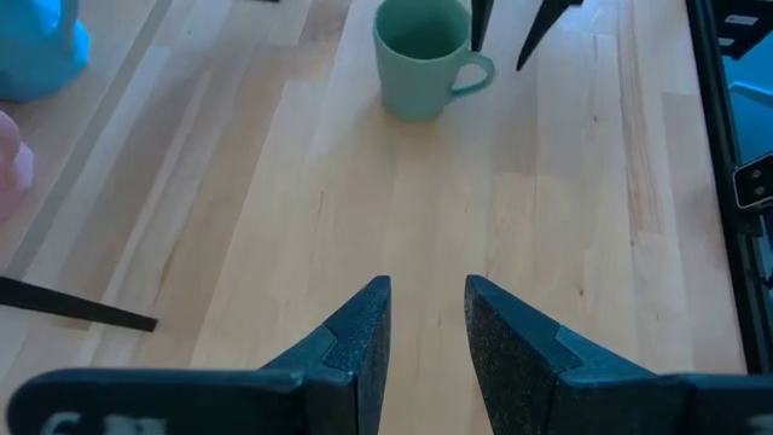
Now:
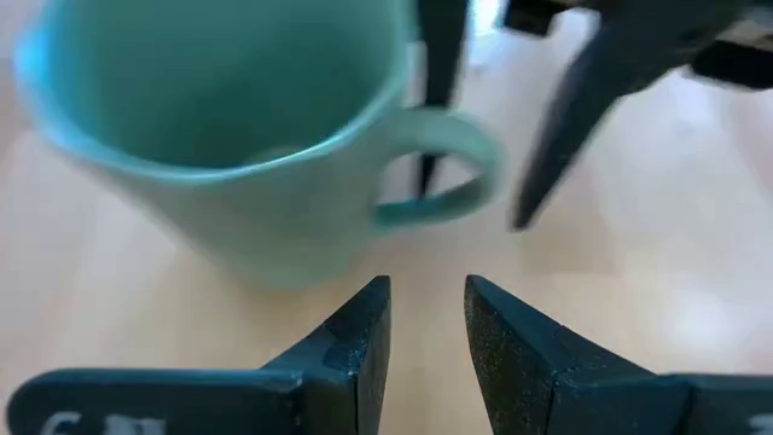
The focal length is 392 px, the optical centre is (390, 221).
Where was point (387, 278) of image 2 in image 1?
on the gripper
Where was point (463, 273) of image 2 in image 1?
[461, 163]
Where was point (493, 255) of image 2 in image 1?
[476, 158]
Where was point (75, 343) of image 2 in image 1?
[310, 165]
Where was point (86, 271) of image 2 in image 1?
[311, 140]
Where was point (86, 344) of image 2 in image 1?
[314, 166]
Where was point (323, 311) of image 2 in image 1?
[402, 168]
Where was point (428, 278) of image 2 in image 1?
[446, 163]
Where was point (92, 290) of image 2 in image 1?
[314, 147]
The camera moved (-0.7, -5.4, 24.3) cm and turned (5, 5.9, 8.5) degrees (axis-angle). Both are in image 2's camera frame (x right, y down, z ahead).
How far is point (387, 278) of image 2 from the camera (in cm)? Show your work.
Same point in image 1: it moves with the camera, so can't triangulate
Depth by eye ≈ 10.2 cm
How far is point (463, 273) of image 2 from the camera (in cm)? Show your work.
Same point in image 1: (461, 163)
Lens distortion: small
With the camera's turn undone = (461, 163) rotated by (-5, -5.9, -8.5) degrees = (413, 191)
Disparity in y = 191 − 273 = -82 px
Pixels from centre = 191 − 221 = -30 px
Depth = (focal length × move down − pixels from centre × move ahead) / disparity = (392 × (-5.4) − (-30) × 24.3) / (-82) = (-2116.8 − (-729)) / (-82) = -1387.8 / (-82) = 16.9 cm
